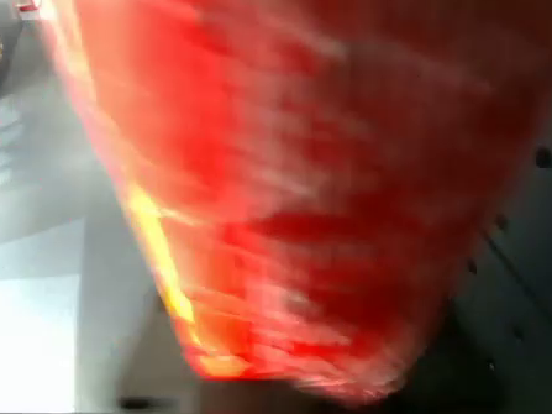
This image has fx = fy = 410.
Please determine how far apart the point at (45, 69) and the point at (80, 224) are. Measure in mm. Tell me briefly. The point at (45, 69) and the point at (80, 224) are 180 millimeters apart.
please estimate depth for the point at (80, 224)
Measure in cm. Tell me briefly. Looking through the camera, the point at (80, 224) is about 21.4 centimeters away.
